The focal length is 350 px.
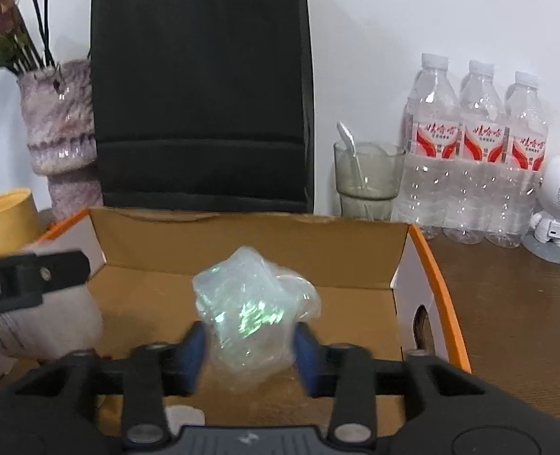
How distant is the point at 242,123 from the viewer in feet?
1.118

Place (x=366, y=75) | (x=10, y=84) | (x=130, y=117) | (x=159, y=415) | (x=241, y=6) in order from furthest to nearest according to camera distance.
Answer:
(x=10, y=84), (x=366, y=75), (x=130, y=117), (x=241, y=6), (x=159, y=415)

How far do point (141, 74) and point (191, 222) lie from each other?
0.179 metres

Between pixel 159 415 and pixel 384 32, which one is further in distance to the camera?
pixel 384 32

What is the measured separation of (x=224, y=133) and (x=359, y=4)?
0.777 ft

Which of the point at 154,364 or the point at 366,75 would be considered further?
the point at 366,75

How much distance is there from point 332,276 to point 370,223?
2.52 inches

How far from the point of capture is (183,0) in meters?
0.304

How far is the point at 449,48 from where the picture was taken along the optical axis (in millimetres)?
363

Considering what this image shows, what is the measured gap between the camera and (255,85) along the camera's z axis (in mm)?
321

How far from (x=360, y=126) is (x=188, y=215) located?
0.821 feet

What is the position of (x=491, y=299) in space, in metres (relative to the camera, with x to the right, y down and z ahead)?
(0.216, 0.069, 0.307)

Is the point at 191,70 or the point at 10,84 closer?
the point at 191,70

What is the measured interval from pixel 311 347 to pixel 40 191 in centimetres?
67.9

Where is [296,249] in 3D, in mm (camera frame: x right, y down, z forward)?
(15, 20, 318)

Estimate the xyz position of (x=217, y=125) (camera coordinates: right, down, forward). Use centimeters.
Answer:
(-6.3, -10.4, 34.8)

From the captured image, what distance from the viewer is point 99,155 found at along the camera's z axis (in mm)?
386

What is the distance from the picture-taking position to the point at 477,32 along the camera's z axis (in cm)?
34.4

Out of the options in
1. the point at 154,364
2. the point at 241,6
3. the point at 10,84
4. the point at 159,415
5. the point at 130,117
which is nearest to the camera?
the point at 159,415

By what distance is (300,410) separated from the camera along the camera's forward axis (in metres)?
0.209

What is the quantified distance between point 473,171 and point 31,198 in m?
0.569

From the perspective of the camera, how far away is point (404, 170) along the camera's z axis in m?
0.393

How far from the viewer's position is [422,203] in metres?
0.409
